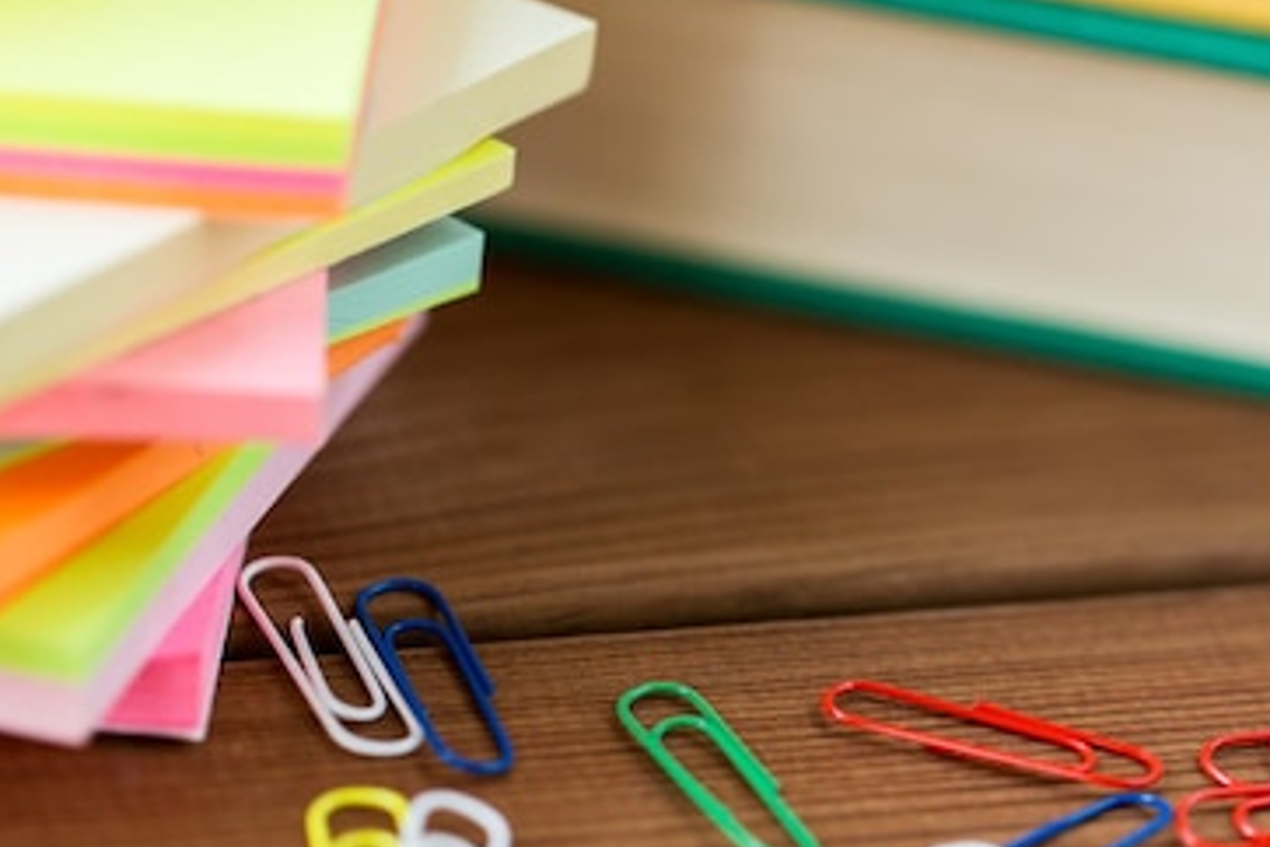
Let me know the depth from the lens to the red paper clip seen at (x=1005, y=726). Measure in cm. 33.2
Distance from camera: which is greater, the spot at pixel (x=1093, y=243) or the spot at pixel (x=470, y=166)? spot at pixel (x=1093, y=243)
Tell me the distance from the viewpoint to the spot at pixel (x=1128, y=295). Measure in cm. 39.3
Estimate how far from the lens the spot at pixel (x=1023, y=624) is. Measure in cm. 34.8
